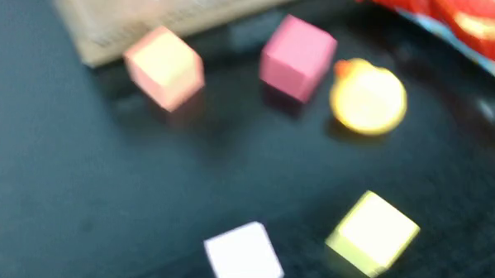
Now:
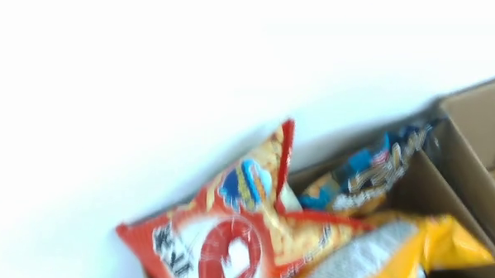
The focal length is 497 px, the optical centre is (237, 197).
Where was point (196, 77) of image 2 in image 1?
out of view
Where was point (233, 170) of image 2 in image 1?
out of view
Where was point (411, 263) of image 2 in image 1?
out of view
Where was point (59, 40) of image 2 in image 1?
out of view
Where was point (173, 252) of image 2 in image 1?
out of view
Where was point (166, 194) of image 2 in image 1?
out of view
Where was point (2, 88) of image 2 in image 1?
out of view
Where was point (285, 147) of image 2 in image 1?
out of view
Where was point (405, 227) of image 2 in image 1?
out of view
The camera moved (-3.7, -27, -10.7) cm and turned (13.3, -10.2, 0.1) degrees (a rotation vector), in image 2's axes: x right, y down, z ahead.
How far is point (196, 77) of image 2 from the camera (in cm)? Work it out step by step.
Same point in image 1: out of view, so can't triangulate
Estimated depth ≈ 38.9 cm
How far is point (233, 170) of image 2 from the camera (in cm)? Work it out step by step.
Same point in image 1: out of view, so can't triangulate
Estimated depth ≈ 42.8 cm
